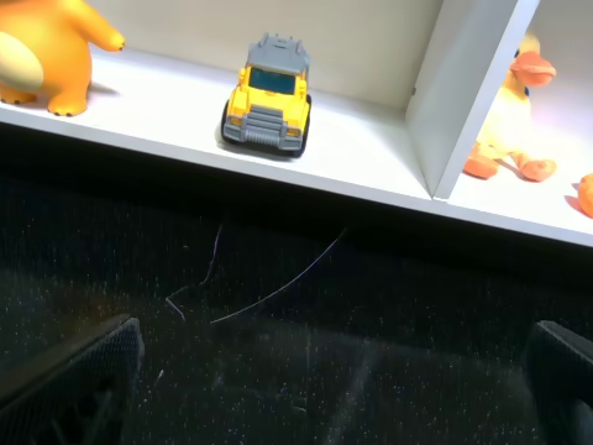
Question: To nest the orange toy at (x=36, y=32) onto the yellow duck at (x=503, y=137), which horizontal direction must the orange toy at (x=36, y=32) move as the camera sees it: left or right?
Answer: right

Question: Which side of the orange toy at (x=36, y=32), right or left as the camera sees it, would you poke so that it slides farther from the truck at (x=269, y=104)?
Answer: right

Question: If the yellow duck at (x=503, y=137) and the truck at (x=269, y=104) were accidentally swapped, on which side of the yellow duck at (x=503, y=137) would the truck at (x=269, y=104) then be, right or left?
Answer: right

